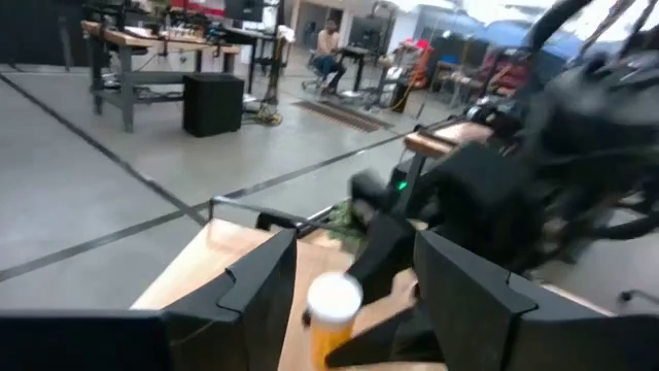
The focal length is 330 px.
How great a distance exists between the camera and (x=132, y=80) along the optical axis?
9.624 feet

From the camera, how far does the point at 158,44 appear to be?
295.0 centimetres

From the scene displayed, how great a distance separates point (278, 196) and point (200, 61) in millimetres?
2178

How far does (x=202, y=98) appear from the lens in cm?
306.0

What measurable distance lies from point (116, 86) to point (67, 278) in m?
2.471

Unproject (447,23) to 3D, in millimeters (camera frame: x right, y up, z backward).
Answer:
(1602, 2279, -4578)

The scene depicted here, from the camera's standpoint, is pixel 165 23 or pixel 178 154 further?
pixel 165 23

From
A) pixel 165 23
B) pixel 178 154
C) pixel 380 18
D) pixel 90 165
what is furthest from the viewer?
pixel 380 18

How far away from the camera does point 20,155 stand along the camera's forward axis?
2326 millimetres

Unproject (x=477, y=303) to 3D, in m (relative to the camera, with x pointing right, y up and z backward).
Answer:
(0.030, -0.024, -0.069)

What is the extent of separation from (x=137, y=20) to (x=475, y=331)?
12.468 feet

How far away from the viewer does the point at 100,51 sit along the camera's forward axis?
311.6 cm

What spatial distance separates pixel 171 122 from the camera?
346.1cm

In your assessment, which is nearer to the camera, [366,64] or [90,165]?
[90,165]

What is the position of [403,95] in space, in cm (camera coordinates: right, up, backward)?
(110.6, 143.4, -514.9)

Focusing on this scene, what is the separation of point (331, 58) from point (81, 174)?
12.835ft

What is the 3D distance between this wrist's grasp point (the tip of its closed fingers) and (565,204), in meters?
0.136

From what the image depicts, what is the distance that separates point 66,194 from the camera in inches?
80.58

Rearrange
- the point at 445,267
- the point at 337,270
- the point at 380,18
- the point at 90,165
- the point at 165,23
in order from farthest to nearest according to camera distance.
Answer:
the point at 380,18 > the point at 165,23 > the point at 90,165 > the point at 337,270 > the point at 445,267

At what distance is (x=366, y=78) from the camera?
210.69 inches

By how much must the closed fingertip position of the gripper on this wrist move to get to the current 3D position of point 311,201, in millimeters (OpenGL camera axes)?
(-164, -83, -2458)

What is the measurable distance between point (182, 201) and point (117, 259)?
0.628m

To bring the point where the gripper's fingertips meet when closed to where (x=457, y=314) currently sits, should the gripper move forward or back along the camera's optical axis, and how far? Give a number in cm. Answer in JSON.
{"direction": "back", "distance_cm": 3.2}

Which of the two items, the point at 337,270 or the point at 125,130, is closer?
the point at 337,270

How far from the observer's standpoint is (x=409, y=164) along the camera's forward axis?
207.3 centimetres

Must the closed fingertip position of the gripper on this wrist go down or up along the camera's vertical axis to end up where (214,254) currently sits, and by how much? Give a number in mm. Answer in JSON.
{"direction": "down", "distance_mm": 57}

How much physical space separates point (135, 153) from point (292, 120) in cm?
203.9
